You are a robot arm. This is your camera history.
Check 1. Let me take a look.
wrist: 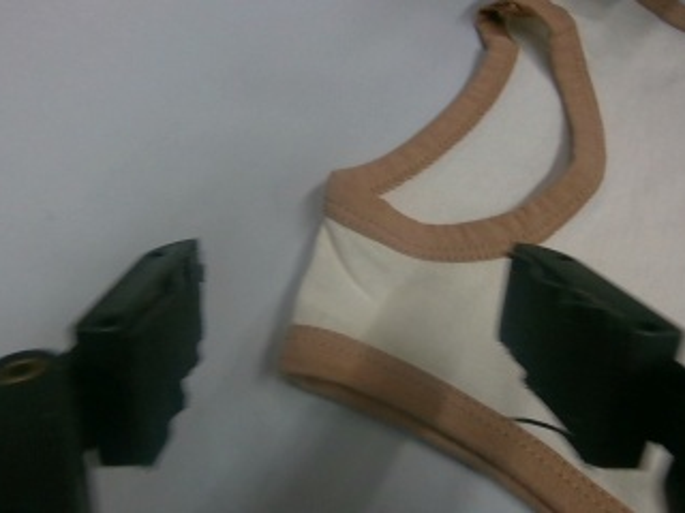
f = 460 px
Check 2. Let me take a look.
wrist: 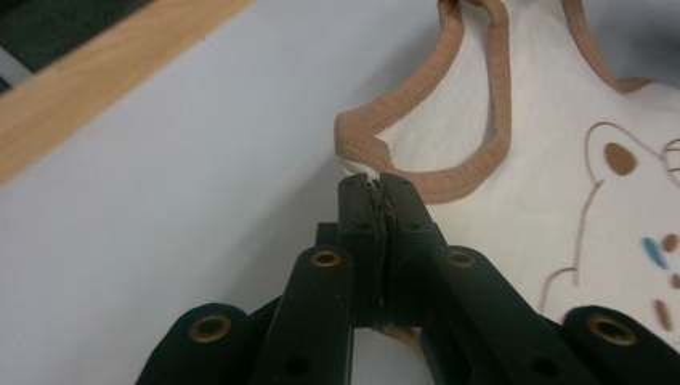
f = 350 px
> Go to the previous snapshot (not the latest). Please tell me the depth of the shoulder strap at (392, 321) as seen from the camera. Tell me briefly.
Maybe 125 mm.
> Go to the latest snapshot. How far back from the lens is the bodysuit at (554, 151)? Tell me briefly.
Looks like 192 mm.
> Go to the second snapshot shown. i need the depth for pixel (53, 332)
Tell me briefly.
165 mm.
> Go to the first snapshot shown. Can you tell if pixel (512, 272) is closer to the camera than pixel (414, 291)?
Yes
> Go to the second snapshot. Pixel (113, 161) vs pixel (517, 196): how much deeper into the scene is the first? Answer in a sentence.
It's 33 mm deeper.
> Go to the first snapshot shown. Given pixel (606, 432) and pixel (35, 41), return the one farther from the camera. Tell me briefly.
Pixel (35, 41), by depth.
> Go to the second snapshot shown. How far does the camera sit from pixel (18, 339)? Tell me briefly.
164 mm.
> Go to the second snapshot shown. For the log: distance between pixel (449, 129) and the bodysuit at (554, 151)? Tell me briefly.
69 mm
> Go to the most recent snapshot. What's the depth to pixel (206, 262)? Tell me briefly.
Depth: 182 mm.
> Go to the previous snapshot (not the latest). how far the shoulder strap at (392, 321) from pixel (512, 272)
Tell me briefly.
Around 41 mm, point to point.
